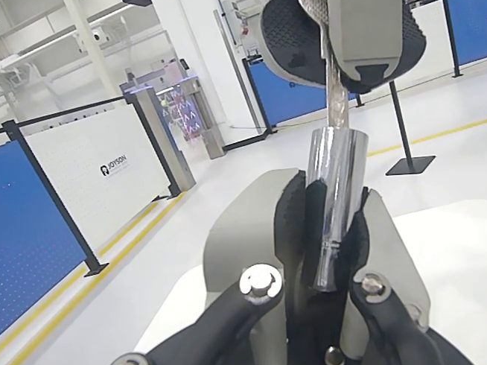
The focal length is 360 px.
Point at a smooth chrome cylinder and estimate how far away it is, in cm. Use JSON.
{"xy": [339, 150], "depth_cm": 11.4}
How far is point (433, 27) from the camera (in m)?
4.735
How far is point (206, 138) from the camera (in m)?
5.090
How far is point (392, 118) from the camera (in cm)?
397.4
